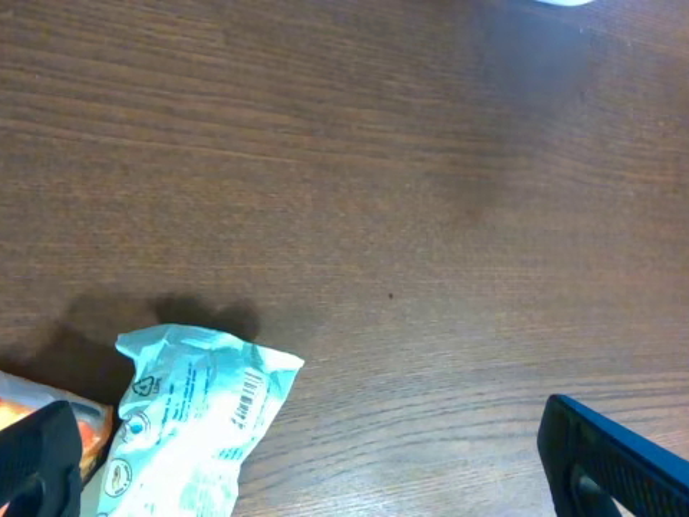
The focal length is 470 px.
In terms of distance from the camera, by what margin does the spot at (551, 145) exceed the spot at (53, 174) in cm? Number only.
12.2

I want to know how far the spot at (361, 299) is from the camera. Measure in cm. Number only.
25.3

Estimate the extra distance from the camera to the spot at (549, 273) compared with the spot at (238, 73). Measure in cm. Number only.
9.4

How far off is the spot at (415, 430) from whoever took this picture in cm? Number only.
27.3

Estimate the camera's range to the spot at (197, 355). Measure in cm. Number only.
19.0

